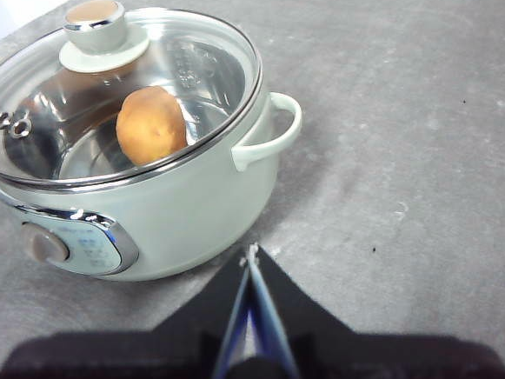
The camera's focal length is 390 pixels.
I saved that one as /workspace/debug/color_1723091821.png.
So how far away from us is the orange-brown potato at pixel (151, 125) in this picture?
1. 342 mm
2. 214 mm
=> 1. 342 mm
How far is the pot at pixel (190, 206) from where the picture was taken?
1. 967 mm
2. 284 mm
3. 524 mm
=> 2. 284 mm
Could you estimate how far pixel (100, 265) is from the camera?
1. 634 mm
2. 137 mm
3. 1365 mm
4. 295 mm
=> 4. 295 mm
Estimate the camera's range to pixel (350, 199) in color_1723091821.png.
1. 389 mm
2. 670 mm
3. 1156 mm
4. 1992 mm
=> 1. 389 mm
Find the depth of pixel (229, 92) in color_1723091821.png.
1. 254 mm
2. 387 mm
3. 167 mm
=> 2. 387 mm
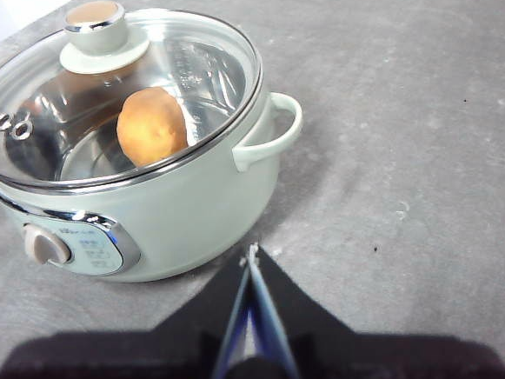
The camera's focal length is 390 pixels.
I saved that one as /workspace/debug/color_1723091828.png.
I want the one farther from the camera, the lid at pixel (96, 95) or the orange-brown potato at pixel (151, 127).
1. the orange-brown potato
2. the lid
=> 2. the lid
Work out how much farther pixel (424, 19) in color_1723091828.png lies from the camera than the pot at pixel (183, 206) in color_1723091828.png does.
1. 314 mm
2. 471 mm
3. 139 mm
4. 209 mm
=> 1. 314 mm
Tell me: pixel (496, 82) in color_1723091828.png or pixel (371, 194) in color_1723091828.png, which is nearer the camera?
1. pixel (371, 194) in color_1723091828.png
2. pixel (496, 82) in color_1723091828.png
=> 1. pixel (371, 194) in color_1723091828.png
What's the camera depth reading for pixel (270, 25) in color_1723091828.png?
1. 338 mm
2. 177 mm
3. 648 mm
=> 3. 648 mm
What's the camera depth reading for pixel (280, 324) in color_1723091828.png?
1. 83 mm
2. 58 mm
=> 1. 83 mm
